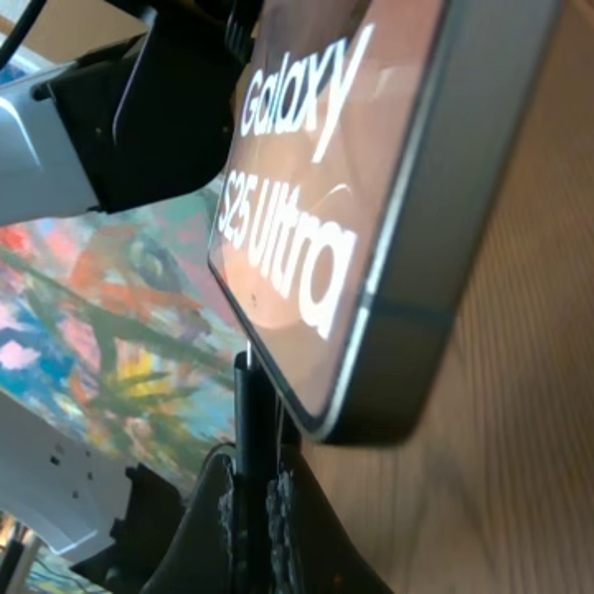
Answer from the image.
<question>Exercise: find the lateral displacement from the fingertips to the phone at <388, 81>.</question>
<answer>13mm to the right</answer>
